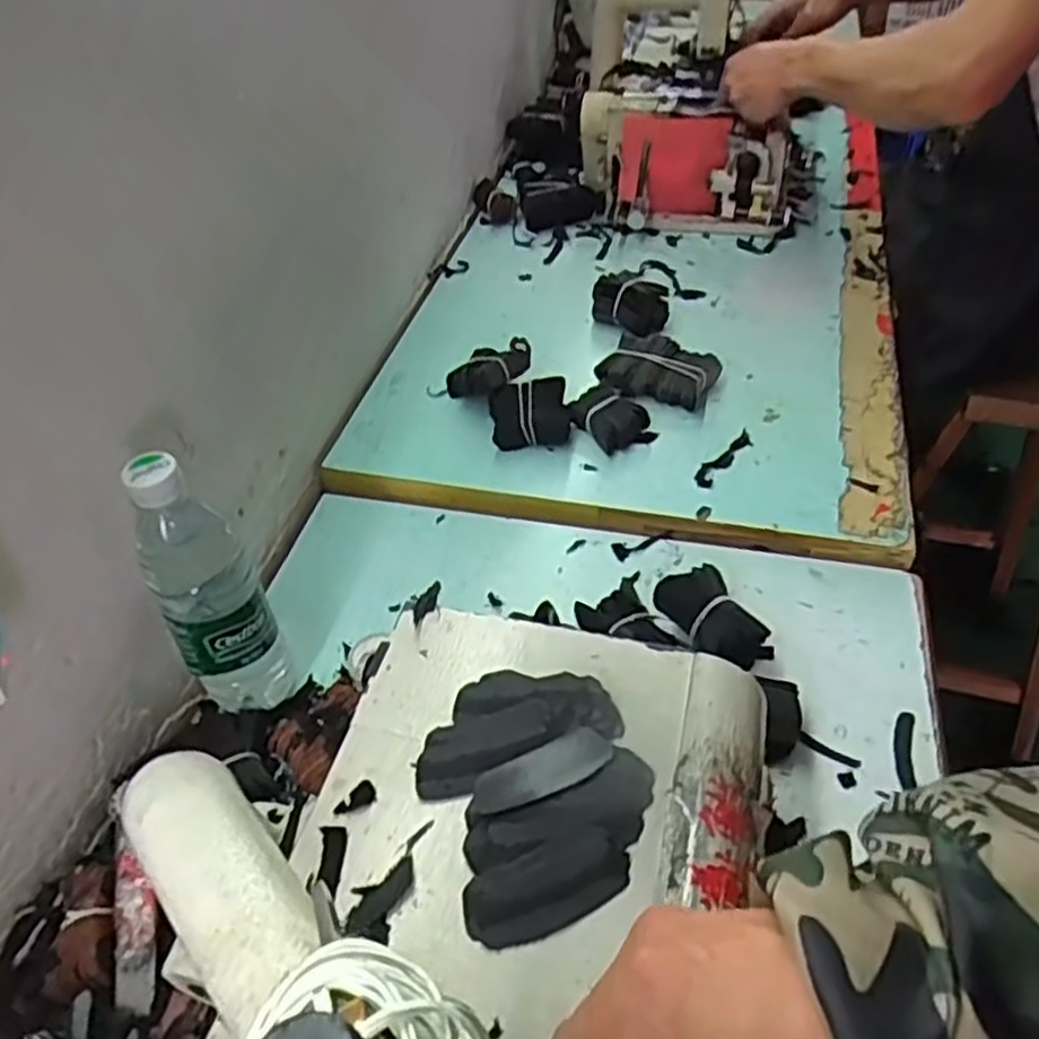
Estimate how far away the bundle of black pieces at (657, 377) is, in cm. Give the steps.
Opposite edges: (597, 363), (704, 405)
Actual size ≈ 11.7 cm
Size in pixels = √((704 - 597)² + (405 - 363)²) = 115 px
Focal length ≈ 830 px
Distance = focal length × actual size / size in pixels = 830 × 11.7 / 115 = 84.4 cm
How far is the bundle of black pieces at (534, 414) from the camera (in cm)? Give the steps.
Opposite edges: (490, 414), (570, 414)
Actual size ≈ 7.9 cm
Size in pixels = 570 - 490 = 80 px
Distance = focal length × actual size / size in pixels = 830 × 7.9 / 80 = 82.0 cm
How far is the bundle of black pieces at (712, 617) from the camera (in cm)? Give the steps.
Opposite edges: (667, 575), (749, 670)
Actual size ≈ 9.5 cm
Size in pixels = √((749 - 667)² + (670 - 575)²) = 125 px
Distance = focal length × actual size / size in pixels = 830 × 9.5 / 125 = 63.1 cm
